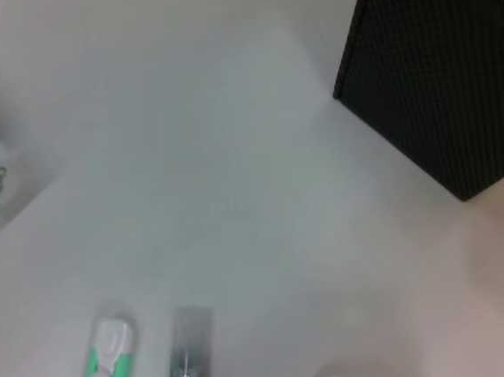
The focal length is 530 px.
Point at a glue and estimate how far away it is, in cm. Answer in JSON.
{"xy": [189, 358], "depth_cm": 20.8}
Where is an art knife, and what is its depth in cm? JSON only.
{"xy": [107, 358], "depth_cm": 21.3}
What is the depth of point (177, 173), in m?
0.233
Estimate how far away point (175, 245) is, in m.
0.225
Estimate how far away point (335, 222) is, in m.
0.221
